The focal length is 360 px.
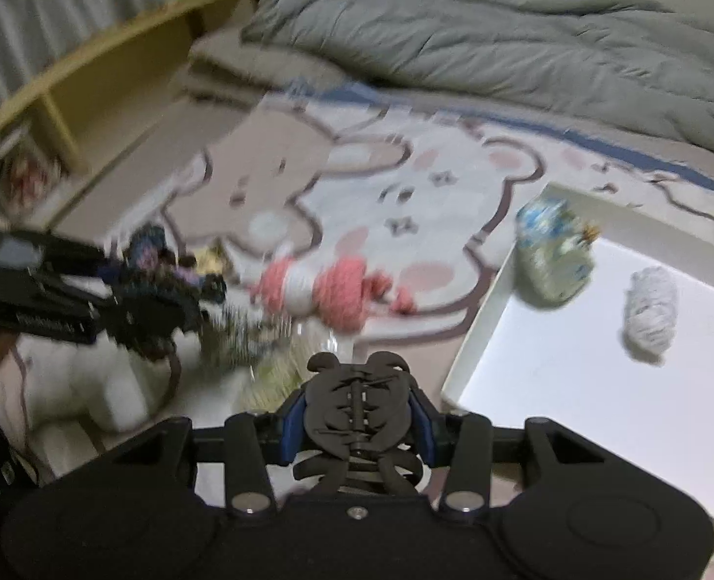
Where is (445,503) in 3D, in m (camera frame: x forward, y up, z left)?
(0.053, -0.036, -0.015)

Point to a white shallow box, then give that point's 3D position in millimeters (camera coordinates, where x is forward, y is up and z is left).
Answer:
[598, 374], at (236, -65, -191)

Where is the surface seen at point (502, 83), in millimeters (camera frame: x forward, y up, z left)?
(570, 396, -273)

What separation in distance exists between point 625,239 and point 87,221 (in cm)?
83.7

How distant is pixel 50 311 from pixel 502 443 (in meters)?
0.20

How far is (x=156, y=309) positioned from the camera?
0.660 feet

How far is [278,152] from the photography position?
553 millimetres

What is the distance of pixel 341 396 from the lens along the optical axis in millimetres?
122

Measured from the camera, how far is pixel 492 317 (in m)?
0.27

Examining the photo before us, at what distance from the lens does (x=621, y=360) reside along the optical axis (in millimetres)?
237

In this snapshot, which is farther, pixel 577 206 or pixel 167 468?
pixel 577 206

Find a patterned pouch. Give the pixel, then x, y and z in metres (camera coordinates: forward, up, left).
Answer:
[554,256], at (0.266, 0.029, -0.161)

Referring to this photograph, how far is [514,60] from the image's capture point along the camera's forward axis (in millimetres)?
545

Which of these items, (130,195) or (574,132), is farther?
(130,195)

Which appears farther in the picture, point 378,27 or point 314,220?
point 378,27

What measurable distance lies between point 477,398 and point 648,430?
14.5 cm

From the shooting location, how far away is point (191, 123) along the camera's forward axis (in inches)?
28.81

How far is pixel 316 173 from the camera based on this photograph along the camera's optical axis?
1.618 feet

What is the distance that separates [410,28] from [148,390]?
2.496 feet
